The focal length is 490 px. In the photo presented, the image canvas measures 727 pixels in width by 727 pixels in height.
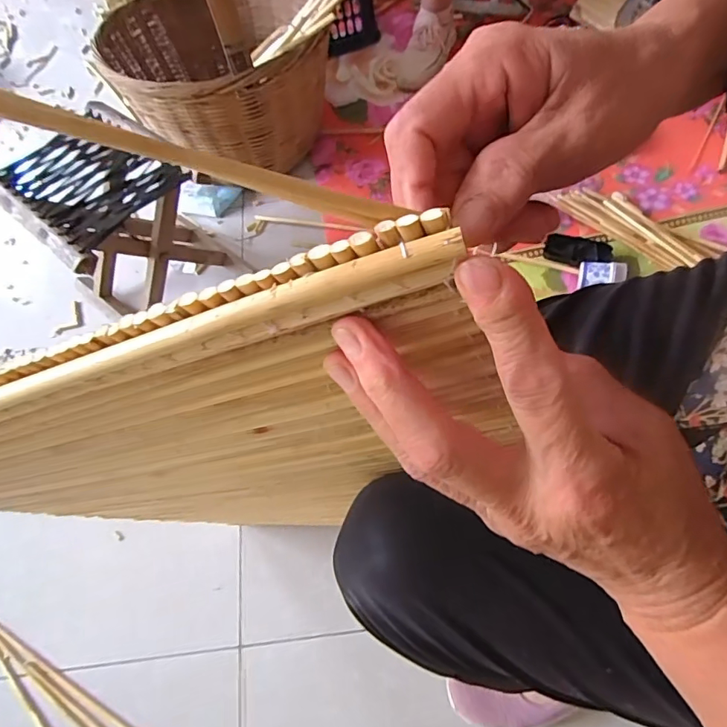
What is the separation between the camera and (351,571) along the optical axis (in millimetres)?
302

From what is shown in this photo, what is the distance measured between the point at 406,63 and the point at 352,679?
1.213m

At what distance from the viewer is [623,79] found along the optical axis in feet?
0.593

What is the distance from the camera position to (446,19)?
1.114 metres

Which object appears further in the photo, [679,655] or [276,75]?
[276,75]

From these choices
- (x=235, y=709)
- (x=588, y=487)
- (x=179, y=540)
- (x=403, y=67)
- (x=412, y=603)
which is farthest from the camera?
(x=403, y=67)

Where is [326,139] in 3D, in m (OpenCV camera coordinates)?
(-0.076, -0.473, 1.057)

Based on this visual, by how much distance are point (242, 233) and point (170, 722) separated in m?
0.781

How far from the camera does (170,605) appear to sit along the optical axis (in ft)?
2.164

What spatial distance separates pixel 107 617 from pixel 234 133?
782mm

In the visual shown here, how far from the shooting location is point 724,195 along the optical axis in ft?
2.885

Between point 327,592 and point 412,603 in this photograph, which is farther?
point 327,592

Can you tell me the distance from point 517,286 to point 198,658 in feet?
2.232

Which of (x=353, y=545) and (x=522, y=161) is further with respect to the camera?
(x=353, y=545)

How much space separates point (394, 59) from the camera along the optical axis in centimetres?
118.2

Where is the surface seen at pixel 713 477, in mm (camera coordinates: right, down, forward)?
(206, 67, 281)

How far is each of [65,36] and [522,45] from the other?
1.639m

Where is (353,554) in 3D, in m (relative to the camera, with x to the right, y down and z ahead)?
(-0.006, 0.118, 0.300)

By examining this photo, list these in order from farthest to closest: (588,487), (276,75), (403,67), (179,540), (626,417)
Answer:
(403,67)
(276,75)
(179,540)
(626,417)
(588,487)

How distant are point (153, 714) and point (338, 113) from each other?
110.8 cm

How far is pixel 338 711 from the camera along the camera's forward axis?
0.575 meters

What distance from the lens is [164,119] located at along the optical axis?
841mm

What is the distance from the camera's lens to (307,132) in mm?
970
